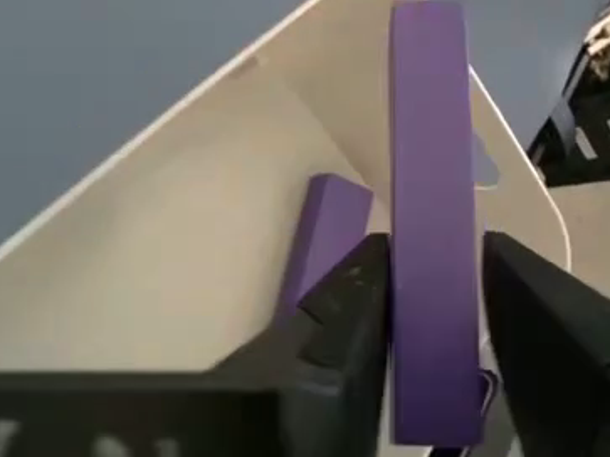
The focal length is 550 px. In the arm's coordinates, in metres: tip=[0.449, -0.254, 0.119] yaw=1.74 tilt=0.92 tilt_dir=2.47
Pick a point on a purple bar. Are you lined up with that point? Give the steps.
Purple bar: at (429, 163)
Where the gripper would land if lowered straight down: (189, 269)
Error right in the image ~ -0.016 m (measured in the arm's xy plane; from this camera angle, the point appears right of the landing spot)
Error up in the image ~ 0.016 m
Image right, in the arm's axes = (cos(yaw), sin(yaw)) = (cos(1.74), sin(1.74)) = (-0.168, 0.986)
Image up, in the arm's axes = (-sin(yaw), cos(yaw)) = (-0.986, -0.168)
Move = error right * image right + error up * image up = -0.016 * (-0.168, 0.986) + 0.016 * (-0.986, -0.168) = (-0.013, -0.018) m
Goal = tip + move = (0.449, -0.254) + (-0.013, -0.018) = (0.436, -0.272) m
Distance to move = sqrt((-0.013)**2 + (-0.018)**2) = 0.022 m
Lined up (within 0.02 m)? 0.022 >= 0.02, so no
